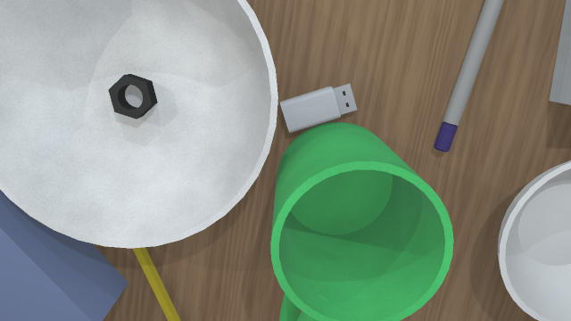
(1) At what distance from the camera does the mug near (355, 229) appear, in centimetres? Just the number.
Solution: 24.4
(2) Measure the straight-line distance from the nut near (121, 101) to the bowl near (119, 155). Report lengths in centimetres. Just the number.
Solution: 3.1
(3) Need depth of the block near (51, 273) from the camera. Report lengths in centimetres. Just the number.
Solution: 21.2
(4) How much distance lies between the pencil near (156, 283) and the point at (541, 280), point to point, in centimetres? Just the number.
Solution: 21.5
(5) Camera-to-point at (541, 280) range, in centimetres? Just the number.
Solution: 24.5
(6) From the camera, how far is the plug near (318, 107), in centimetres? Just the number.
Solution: 22.3
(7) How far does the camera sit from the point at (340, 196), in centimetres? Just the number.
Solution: 24.0
